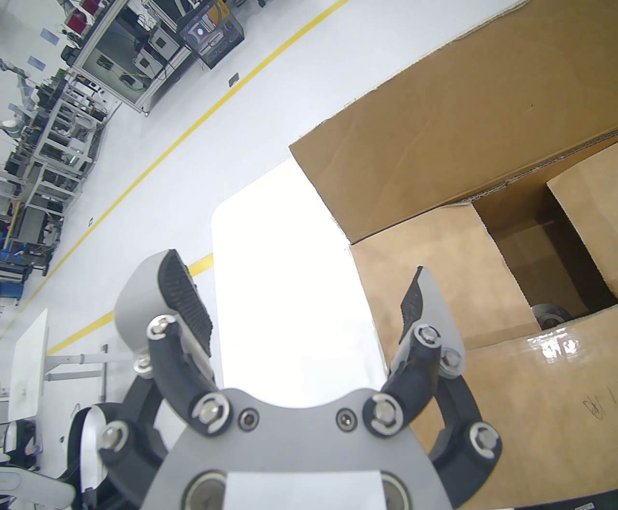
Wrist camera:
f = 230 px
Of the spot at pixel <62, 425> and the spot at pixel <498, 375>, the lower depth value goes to the spot at pixel <498, 375>.
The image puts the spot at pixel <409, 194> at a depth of 0.21 metres.
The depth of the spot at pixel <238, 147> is 1.69 metres.
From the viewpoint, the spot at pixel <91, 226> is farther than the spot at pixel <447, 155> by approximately 2.71 metres.
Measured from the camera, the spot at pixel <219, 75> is 2.10 metres away.
